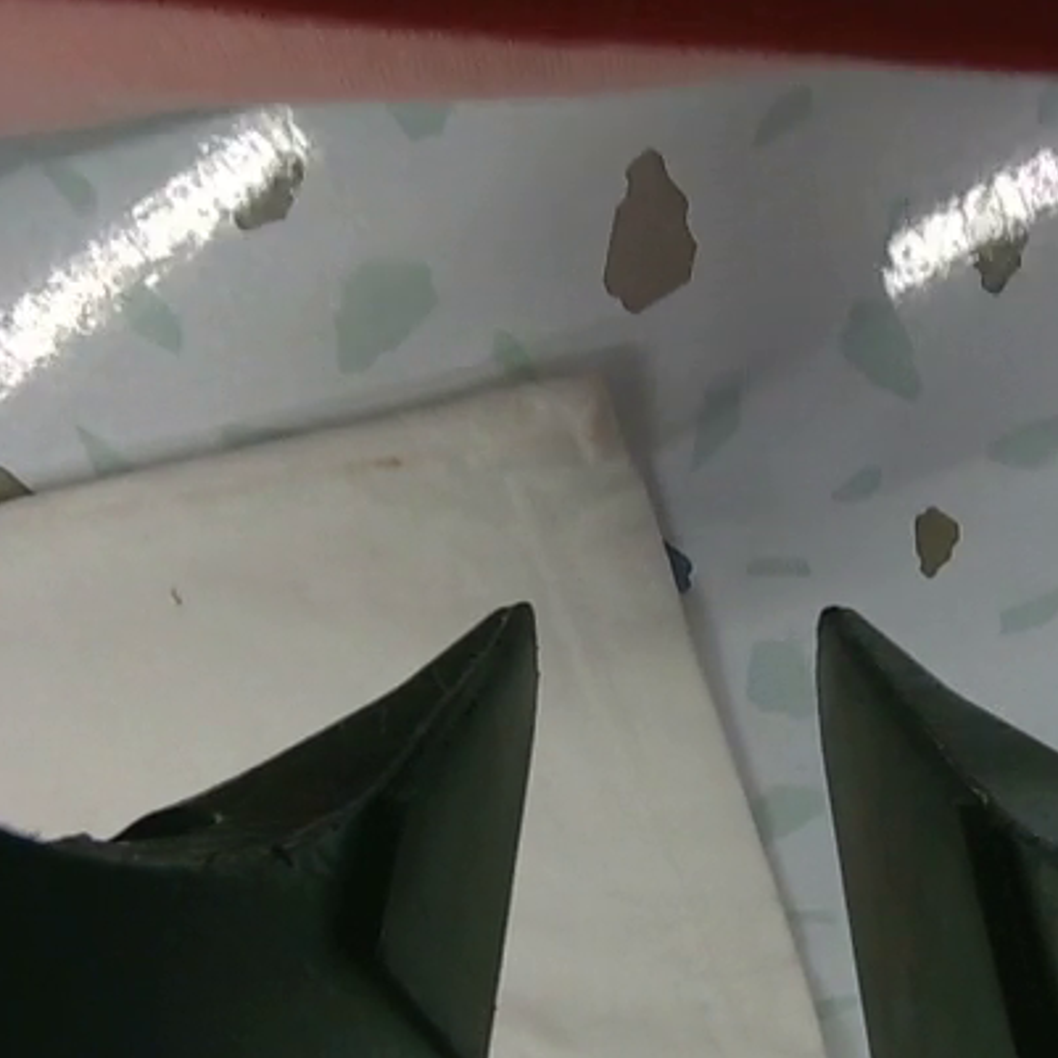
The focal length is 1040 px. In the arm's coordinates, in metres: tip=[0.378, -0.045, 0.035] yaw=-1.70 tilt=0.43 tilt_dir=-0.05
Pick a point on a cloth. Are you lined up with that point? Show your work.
Cloth: pixel (72, 658)
Spot straight below the gripper: (680, 548)
Offset right in the image ≈ -0.111 m
Offset up in the image ≈ -0.024 m
Image right, in the arm's axes = (cos(yaw), sin(yaw)) = (cos(-1.70), sin(-1.70)) = (-0.129, -0.992)
Image up, in the arm's axes = (-sin(yaw), cos(yaw)) = (0.992, -0.129)
Move = offset right × image right + offset up × image up = -0.111 × (-0.129, -0.992) + (-0.024) × (0.992, -0.129) = (-0.009, 0.113) m
Goal = tip + move = (0.378, -0.045) + (-0.009, 0.113) = (0.369, 0.068) m
Length of the move = √((-0.009)² + 0.113²) = 0.113 m
Lined up (within 0.02 m)? 0.113 ≥ 0.02, so no
